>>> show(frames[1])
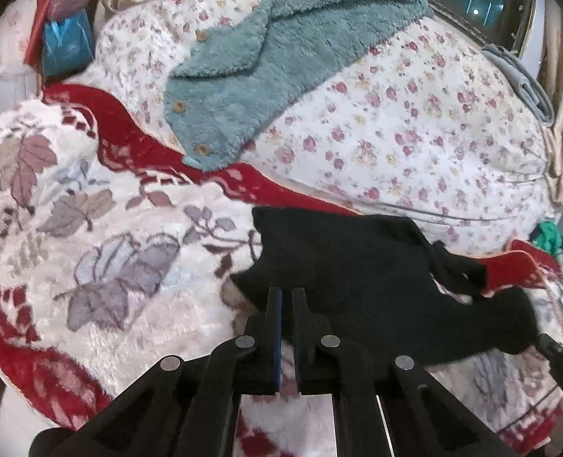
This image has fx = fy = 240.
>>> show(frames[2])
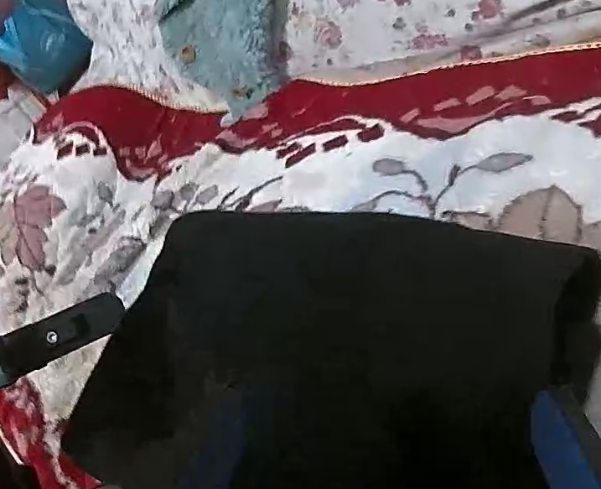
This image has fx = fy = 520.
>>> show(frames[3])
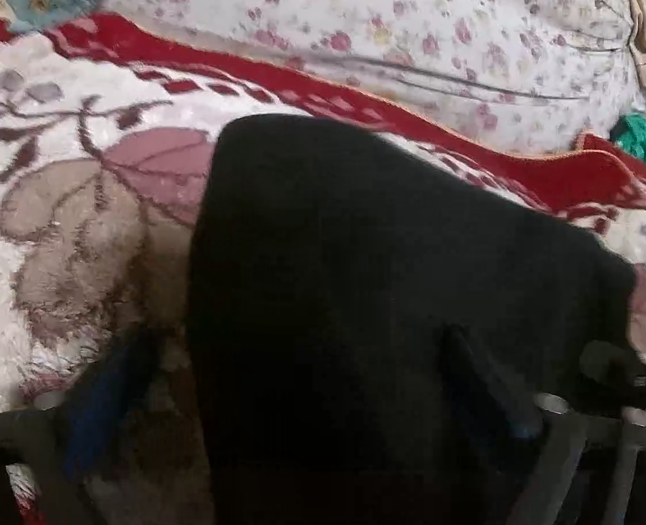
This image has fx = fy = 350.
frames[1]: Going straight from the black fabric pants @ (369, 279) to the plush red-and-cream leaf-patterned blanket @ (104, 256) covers 11.5 inches.
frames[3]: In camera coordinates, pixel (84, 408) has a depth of 2.4 inches.
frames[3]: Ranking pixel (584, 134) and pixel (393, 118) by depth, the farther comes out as pixel (584, 134).
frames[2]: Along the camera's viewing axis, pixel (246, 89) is 24.0 inches out.
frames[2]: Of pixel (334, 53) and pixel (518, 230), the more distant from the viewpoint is pixel (334, 53).
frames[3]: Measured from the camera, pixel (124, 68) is 7.8 inches away.
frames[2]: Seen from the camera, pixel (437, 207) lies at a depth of 10.7 inches.
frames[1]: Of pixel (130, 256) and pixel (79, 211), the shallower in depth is pixel (130, 256).
